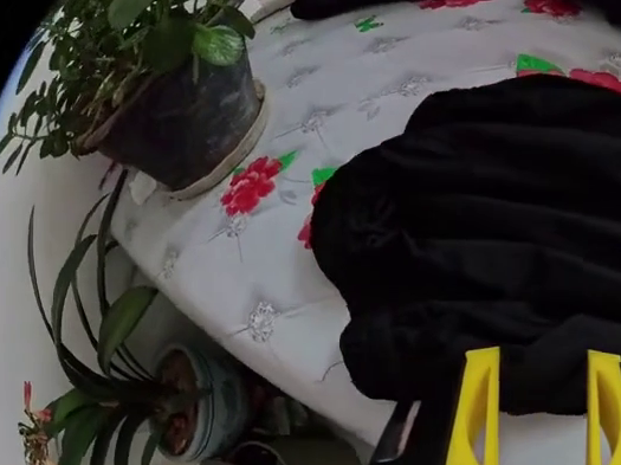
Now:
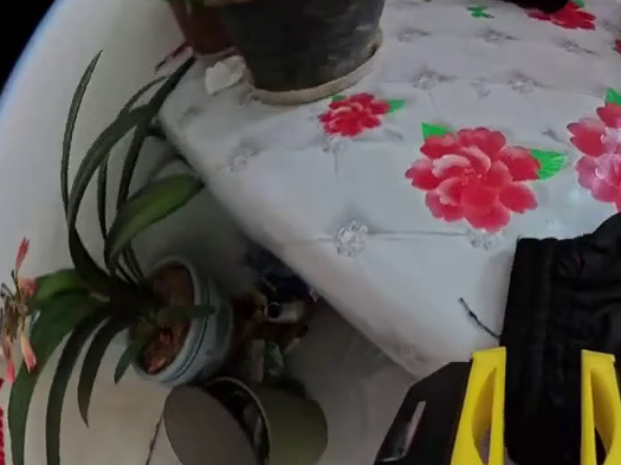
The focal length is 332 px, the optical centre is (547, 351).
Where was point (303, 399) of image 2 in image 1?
[332, 441]
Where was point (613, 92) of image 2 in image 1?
[525, 58]
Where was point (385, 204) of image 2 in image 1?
[283, 277]
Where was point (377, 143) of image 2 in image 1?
[273, 210]
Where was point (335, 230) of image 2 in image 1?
[247, 317]
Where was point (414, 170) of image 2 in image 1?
[306, 230]
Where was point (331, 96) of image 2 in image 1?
[231, 173]
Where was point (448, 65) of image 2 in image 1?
[336, 94]
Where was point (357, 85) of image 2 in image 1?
[253, 152]
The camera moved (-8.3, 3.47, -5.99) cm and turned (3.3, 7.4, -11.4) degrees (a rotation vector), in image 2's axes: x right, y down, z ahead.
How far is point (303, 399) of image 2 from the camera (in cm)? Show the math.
Match in image 1: (332, 441)
Lens distortion: too large to triangulate
Depth ≈ 79.6 cm
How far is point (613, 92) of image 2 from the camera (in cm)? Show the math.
Match in image 1: (525, 58)
Lens distortion: too large to triangulate
Depth ≈ 34.8 cm
